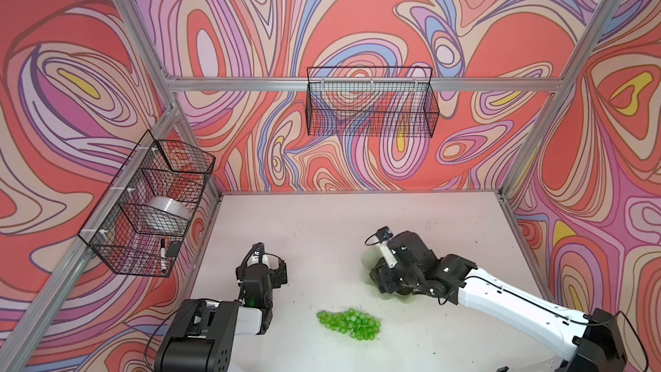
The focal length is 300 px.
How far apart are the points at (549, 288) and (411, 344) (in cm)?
54.2
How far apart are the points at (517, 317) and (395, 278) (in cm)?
27.3
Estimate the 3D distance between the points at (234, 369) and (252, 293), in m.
0.18
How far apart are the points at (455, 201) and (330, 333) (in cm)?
73.2
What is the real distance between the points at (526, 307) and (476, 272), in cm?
9.4
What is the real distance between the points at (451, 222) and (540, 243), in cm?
30.6
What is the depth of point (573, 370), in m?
0.43
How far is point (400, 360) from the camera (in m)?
0.82
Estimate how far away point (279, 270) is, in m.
0.82
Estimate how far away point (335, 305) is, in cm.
92.2
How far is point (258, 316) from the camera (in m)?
0.68
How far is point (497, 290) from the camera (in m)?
0.51
